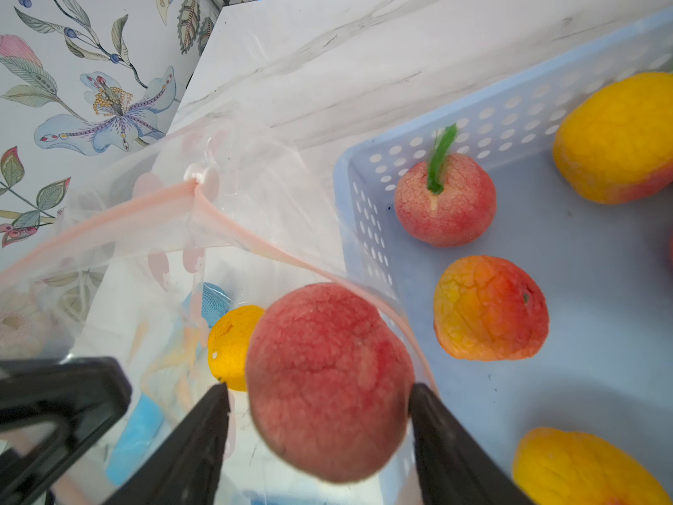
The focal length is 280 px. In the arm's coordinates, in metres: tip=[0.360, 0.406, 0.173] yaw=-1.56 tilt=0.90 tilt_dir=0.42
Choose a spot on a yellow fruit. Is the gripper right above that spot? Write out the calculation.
Yellow fruit: at (571, 469)
Spot straight below the gripper: (318, 403)
Error right in the image: about 0.084 m
Error up in the image: about -0.034 m
Image right, in the arm's axes = (cos(yaw), sin(yaw)) = (cos(-1.56), sin(-1.56)) = (0.011, -1.000)
Image up, in the arm's axes = (-sin(yaw), cos(yaw)) = (1.000, 0.011)
Move = error right * image right + error up * image up = 0.084 * (0.011, -1.000) + (-0.034) * (1.000, 0.011) = (-0.033, -0.084) m
Target = tip + move = (0.360, 0.406) + (-0.033, -0.084) = (0.327, 0.322) m
Length of the move = sqrt((-0.033)^2 + (-0.084)^2) = 0.090 m
Lined up (within 0.02 m)? 0.090 >= 0.02, so no
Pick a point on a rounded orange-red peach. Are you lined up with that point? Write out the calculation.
Rounded orange-red peach: at (448, 218)
Spot straight below the gripper: (318, 403)
Error right in the image: about 0.047 m
Error up in the image: about 0.092 m
Image right, in the arm's axes = (cos(yaw), sin(yaw)) = (cos(-1.56), sin(-1.56)) = (0.011, -1.000)
Image up, in the arm's axes = (-sin(yaw), cos(yaw)) = (1.000, 0.011)
Move = error right * image right + error up * image up = 0.047 * (0.011, -1.000) + 0.092 * (1.000, 0.011) = (0.093, -0.046) m
Target = tip + move = (0.360, 0.406) + (0.093, -0.046) = (0.453, 0.360) m
Length of the move = sqrt(0.093^2 + (-0.046)^2) = 0.104 m
Lined up (within 0.02 m)? 0.104 >= 0.02, so no
